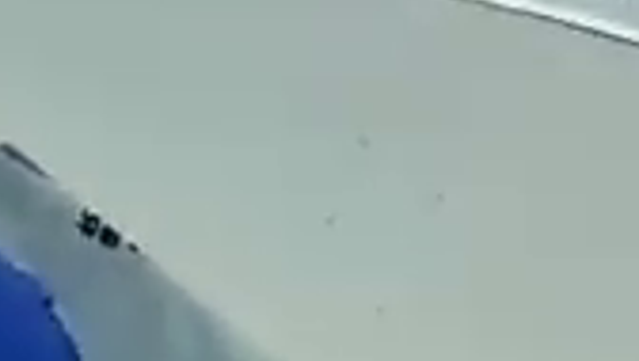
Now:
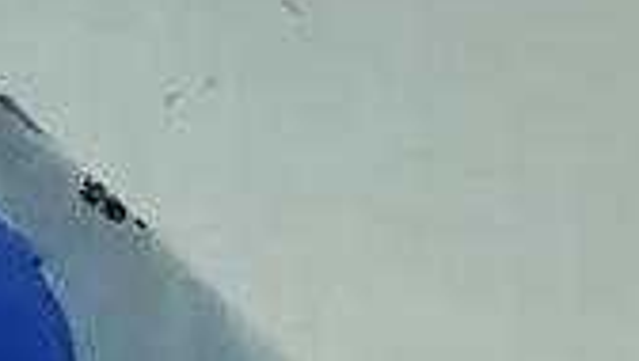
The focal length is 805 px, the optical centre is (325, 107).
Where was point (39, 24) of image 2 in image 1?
[167, 206]
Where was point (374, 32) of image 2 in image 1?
[474, 182]
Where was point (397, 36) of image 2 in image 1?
[495, 182]
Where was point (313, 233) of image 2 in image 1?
out of view
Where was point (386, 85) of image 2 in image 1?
[491, 229]
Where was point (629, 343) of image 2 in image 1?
out of view
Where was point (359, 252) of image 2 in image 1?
out of view
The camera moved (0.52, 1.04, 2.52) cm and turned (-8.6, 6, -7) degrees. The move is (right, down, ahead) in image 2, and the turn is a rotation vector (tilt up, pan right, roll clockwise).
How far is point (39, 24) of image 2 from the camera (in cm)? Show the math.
In image 1: (167, 206)
Lens distortion: too large to triangulate
Depth by eye ≈ 22.8 cm
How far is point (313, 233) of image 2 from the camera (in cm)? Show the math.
In image 1: out of view, so can't triangulate
Depth by eye ≈ 18.3 cm
